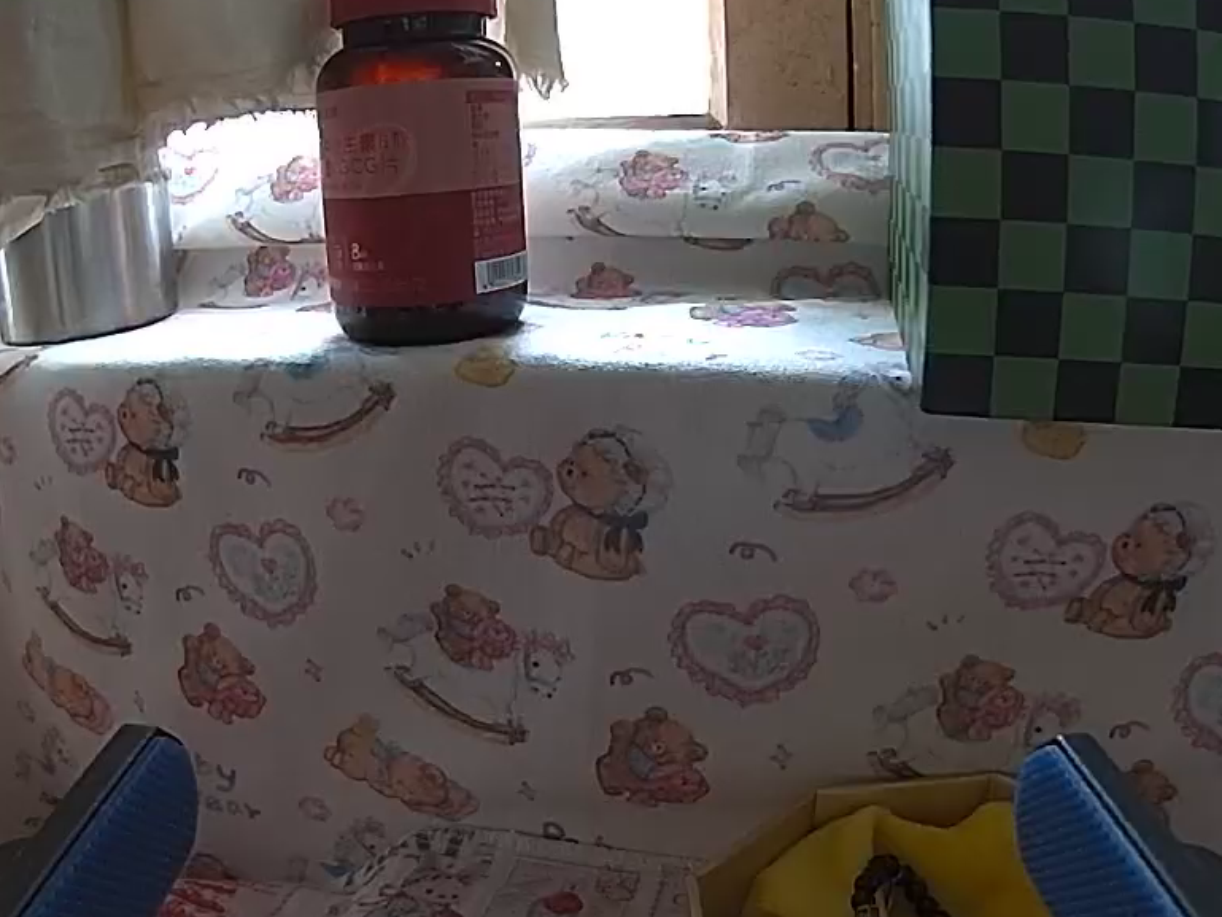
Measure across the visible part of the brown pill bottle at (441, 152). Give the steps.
True span ≈ 5.3 cm
Edges: (321, 160), (519, 147)
Apparent span = sqrt((519 - 321)^2 + (160 - 147)^2) = 198 px
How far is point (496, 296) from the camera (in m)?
0.259
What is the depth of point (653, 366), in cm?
22.4
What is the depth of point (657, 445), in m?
0.225
